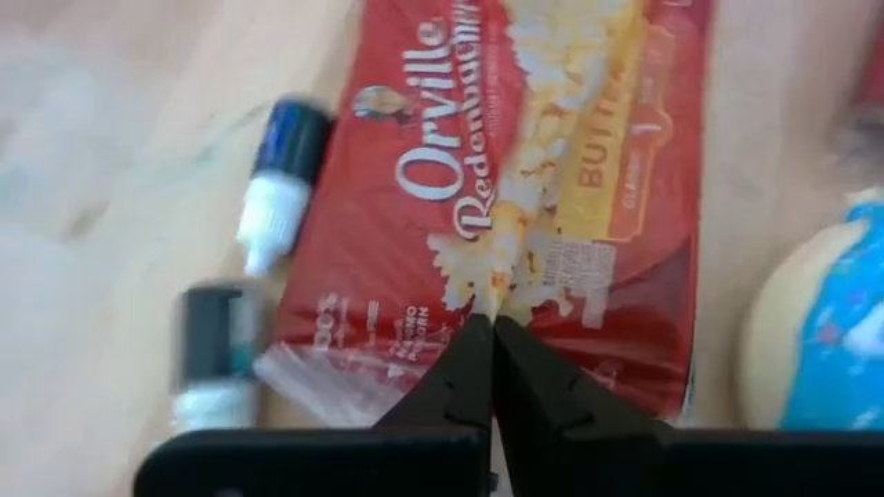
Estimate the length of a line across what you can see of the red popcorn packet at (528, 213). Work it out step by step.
Real size ≈ 9.6 cm
Edge pixels: (310, 213), (698, 213)
Apparent size = 698 - 310 = 388 px
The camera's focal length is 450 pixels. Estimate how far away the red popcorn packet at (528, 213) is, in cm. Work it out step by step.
Depth = focal length · real size / apparent size = 450 · 9.6 / 388 = 11.1 cm
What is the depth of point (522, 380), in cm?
7.5
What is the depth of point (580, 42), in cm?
11.8
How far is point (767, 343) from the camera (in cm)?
9.3
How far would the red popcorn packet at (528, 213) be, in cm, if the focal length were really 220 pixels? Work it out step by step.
Depth = focal length · real size / apparent size = 220 · 9.6 / 388 = 5.4 cm
